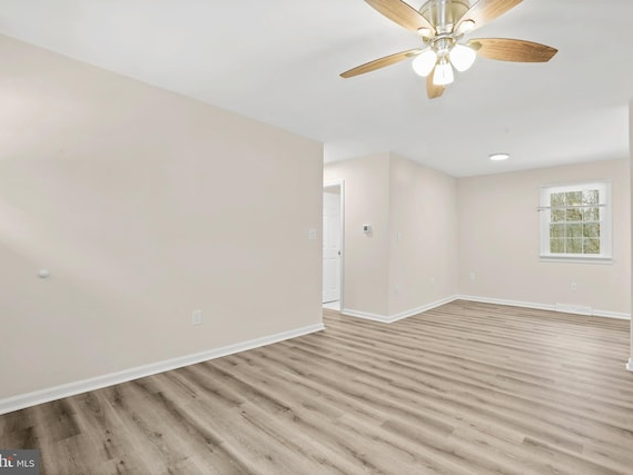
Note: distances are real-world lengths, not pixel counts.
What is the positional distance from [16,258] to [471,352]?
381 centimetres

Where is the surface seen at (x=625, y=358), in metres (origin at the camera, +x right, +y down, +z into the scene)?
(2.94, 1.15, 3.17)

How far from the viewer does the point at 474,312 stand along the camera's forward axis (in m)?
5.31

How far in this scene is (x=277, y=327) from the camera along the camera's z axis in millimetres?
3735

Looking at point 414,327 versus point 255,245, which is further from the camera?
point 414,327

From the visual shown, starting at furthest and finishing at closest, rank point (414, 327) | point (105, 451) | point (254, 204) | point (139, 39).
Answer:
point (414, 327) → point (254, 204) → point (139, 39) → point (105, 451)

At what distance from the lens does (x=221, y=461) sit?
5.55 feet

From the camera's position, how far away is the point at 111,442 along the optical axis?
6.04ft

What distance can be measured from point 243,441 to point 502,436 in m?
1.45

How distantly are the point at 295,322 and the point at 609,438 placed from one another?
2798 millimetres

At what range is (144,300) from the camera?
8.94 feet

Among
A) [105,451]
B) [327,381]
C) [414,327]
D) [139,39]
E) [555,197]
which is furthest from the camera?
[555,197]

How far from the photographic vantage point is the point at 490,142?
4.21 metres

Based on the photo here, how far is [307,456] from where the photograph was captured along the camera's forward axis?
5.66ft

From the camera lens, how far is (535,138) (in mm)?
4025

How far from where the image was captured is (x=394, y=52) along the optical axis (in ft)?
7.45

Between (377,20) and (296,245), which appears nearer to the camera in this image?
(377,20)

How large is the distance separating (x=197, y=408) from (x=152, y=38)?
2.40m

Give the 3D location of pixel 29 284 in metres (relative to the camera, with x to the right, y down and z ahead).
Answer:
(-1.89, 0.31, 2.22)

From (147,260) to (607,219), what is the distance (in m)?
6.25

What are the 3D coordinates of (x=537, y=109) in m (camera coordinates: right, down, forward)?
(2.09, -1.21, 3.16)

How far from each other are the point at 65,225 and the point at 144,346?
110 centimetres

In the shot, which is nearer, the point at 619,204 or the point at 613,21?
the point at 613,21
